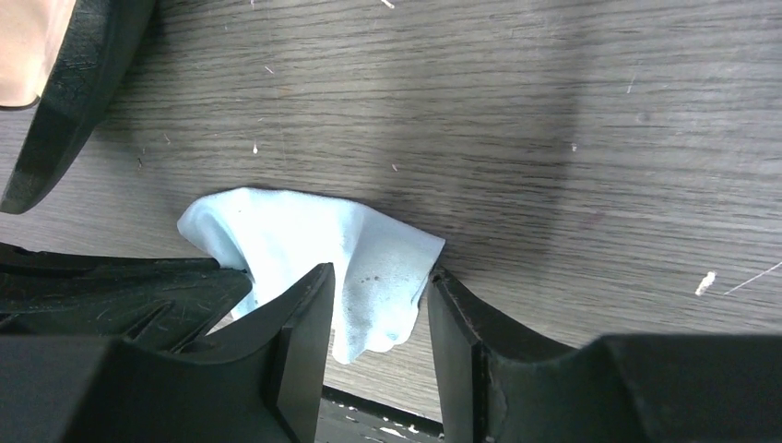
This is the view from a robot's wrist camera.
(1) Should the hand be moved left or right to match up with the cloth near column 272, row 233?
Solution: Left
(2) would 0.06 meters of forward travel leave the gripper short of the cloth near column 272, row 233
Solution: No
